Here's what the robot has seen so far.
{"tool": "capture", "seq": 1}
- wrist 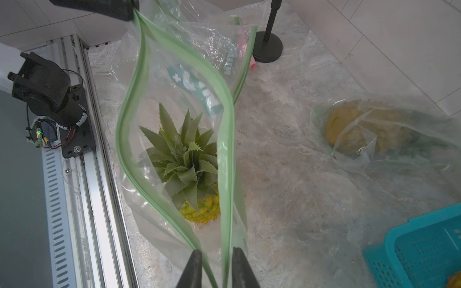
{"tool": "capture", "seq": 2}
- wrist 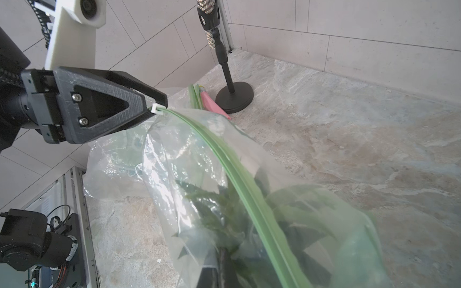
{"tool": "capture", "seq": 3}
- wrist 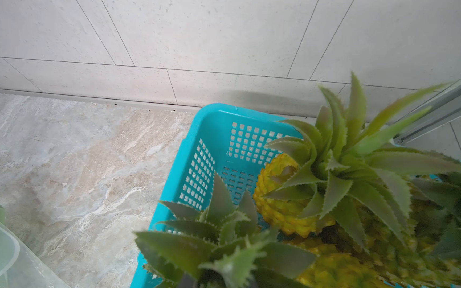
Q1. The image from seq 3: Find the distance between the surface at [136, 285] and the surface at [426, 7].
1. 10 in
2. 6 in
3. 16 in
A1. 3.

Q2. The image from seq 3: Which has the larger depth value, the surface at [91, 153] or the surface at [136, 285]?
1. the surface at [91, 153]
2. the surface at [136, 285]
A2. 1.

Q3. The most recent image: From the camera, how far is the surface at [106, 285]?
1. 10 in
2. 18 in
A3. 1.

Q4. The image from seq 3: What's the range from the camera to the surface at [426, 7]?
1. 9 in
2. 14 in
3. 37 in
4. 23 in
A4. 1.

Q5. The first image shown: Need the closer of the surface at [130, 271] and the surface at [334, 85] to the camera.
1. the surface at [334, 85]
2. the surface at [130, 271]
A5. 2.

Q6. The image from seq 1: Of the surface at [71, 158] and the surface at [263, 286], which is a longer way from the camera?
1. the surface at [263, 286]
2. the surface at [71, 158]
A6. 2.

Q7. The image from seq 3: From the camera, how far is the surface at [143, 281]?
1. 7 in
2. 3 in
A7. 1.

